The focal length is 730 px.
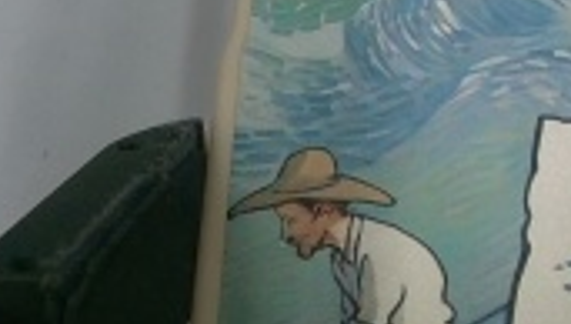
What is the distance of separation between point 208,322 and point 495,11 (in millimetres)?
48

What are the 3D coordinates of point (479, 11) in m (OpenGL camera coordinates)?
(0.023, 0.018, -0.085)

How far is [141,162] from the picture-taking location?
0.081 metres

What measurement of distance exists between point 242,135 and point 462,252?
0.094ft

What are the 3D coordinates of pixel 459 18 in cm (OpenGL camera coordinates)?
(2.1, 1.7, -8.5)

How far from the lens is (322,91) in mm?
86

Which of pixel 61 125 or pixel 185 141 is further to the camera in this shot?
pixel 61 125

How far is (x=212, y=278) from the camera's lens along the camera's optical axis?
0.273ft

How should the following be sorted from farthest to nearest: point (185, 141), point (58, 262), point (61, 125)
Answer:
point (61, 125) > point (185, 141) > point (58, 262)

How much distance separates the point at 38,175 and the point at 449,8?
6.82 inches

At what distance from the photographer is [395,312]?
0.078 m

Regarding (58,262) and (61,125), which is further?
(61,125)

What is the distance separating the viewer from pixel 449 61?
0.274 feet

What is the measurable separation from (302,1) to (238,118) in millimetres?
16

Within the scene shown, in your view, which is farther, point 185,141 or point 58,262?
point 185,141

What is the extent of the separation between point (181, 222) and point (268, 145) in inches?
0.50

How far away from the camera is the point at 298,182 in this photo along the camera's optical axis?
0.084 metres

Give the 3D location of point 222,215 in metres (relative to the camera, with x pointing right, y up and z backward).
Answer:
(-0.007, -0.006, -0.085)

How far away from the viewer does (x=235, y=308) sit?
82mm

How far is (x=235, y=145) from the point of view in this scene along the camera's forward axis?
8.7 cm

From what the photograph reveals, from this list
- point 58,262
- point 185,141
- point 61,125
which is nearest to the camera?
point 58,262

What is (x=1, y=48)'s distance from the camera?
0.812ft
